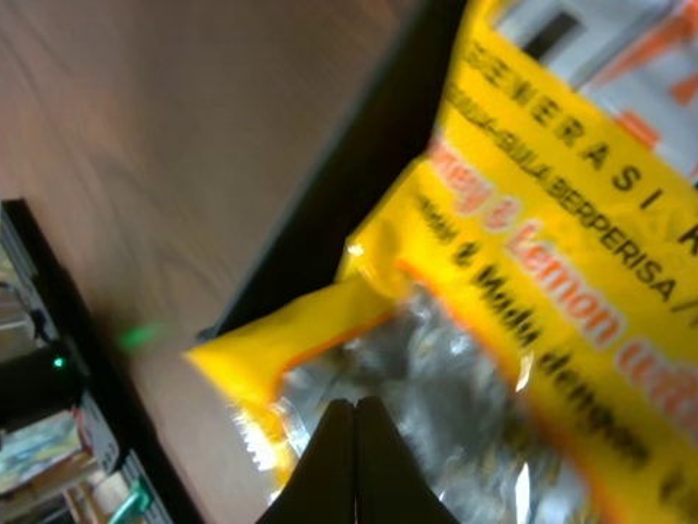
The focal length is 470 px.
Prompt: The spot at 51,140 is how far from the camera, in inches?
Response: 16 in.

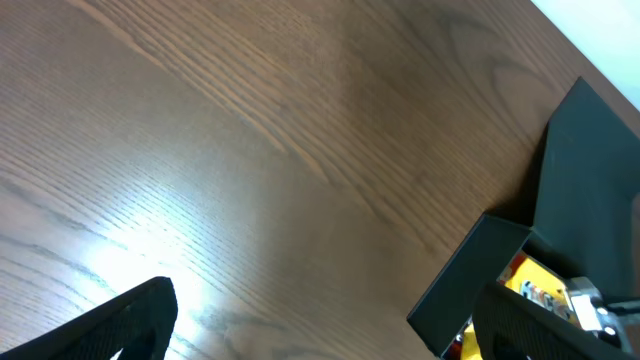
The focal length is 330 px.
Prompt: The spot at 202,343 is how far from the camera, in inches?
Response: 15 in.

